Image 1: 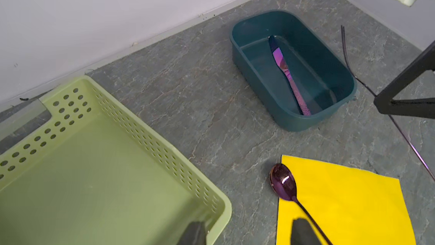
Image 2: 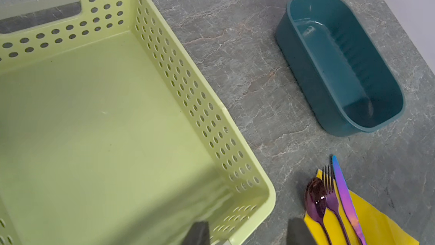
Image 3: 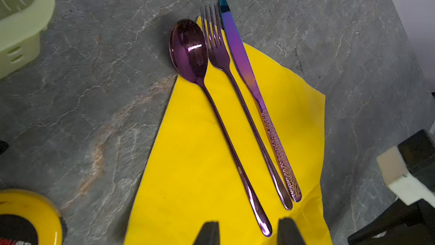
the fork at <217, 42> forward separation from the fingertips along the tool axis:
19.9 cm
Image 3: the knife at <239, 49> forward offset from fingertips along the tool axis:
20.9 cm
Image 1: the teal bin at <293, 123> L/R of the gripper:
Right
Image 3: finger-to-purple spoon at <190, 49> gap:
16.6 cm
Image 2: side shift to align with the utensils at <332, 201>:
13.1 cm to the right
